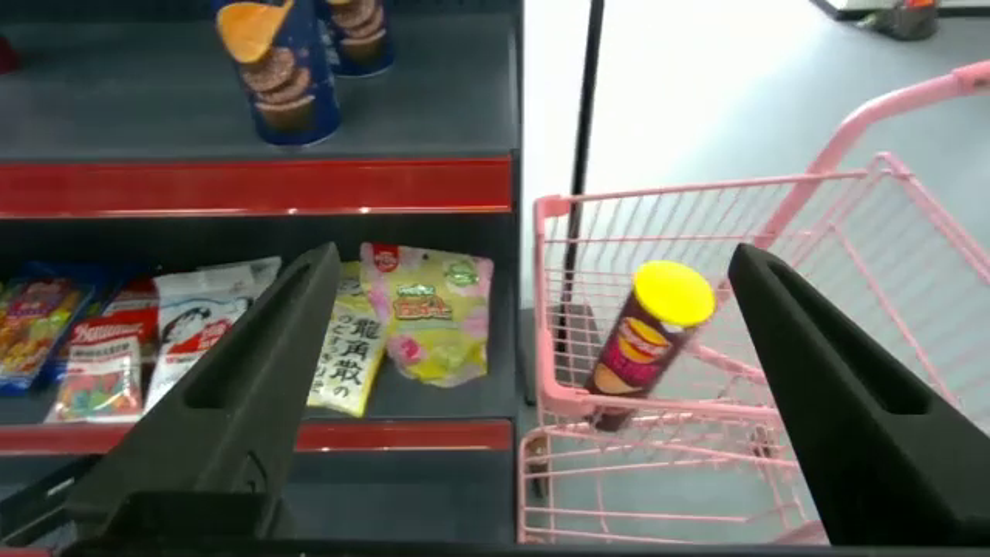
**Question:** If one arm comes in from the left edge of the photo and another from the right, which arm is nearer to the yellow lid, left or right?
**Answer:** right

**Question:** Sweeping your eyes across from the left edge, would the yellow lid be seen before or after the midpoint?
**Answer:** after

